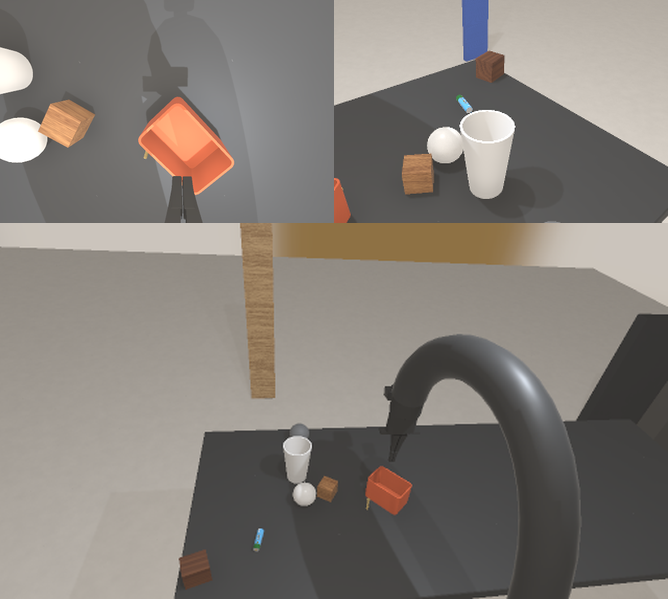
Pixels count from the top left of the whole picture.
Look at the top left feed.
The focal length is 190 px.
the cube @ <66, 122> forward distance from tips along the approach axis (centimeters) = 9.2
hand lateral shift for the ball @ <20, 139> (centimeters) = 18.7 left
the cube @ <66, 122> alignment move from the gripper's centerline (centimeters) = 13.6 left, 1.7 up
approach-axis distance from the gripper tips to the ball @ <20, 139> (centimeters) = 8.2
